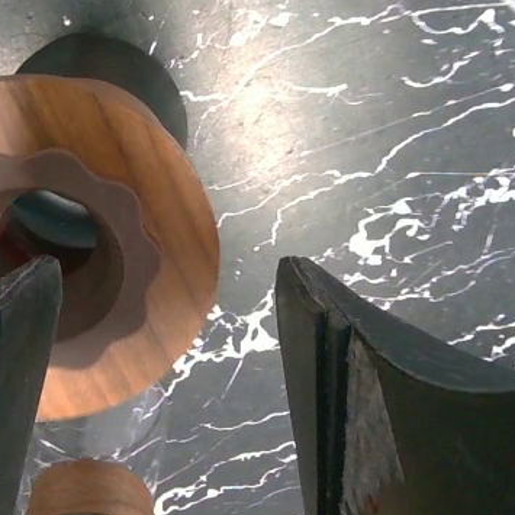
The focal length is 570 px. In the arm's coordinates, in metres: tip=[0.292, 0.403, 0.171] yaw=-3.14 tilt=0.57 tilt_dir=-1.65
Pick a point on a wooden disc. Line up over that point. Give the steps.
Wooden disc: pixel (21, 115)
Where the gripper would land: (166, 257)
Gap right in the picture: about -0.036 m
Gap up in the picture: about 0.039 m
Picture right, in the arm's axes = (cos(yaw), sin(yaw)) = (cos(-3.14), sin(-3.14)) = (-1.000, -0.002)
Picture up, in the arm's axes = (-sin(yaw), cos(yaw)) = (0.002, -1.000)
Move = gap right * picture right + gap up * picture up = -0.036 * (-1.000, -0.002) + 0.039 * (0.002, -1.000) = (0.036, -0.039) m
New position = tip + move = (0.292, 0.403) + (0.036, -0.039) = (0.328, 0.364) m
Distance to move = sqrt(0.036^2 + (-0.039)^2) = 0.053 m
Already lined up (within 0.02 m)? 0.053 >= 0.02, so no
